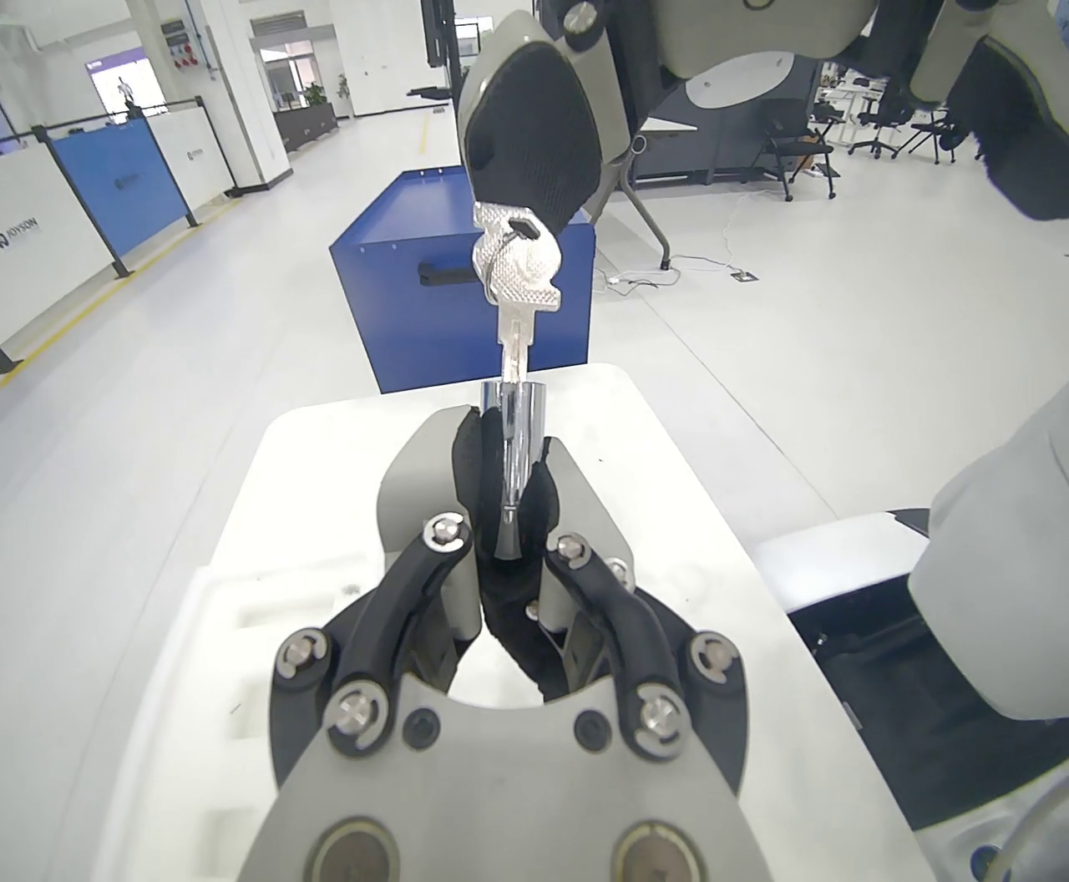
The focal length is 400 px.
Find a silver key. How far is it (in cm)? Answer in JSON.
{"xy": [514, 255], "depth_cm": 11.6}
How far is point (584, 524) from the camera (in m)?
0.096
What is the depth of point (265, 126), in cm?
468.7
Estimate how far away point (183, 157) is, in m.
3.860
